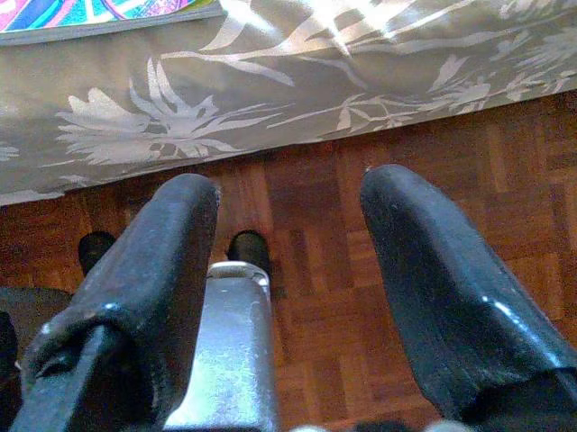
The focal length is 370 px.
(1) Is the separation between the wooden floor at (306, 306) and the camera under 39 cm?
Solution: Nope
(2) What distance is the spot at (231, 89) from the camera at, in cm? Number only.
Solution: 32.2
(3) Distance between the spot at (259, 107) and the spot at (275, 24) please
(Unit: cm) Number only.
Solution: 10.5
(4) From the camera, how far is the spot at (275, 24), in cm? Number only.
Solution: 26.6
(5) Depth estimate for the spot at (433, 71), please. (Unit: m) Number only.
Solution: 0.372
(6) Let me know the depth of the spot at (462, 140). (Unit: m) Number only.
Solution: 0.687
